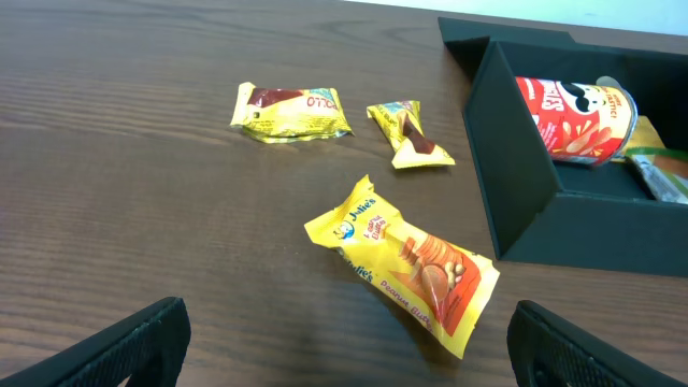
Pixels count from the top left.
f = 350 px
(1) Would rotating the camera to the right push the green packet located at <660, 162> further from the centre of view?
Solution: No
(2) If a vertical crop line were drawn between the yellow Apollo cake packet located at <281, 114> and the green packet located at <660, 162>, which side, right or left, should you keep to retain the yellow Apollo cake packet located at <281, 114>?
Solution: Left
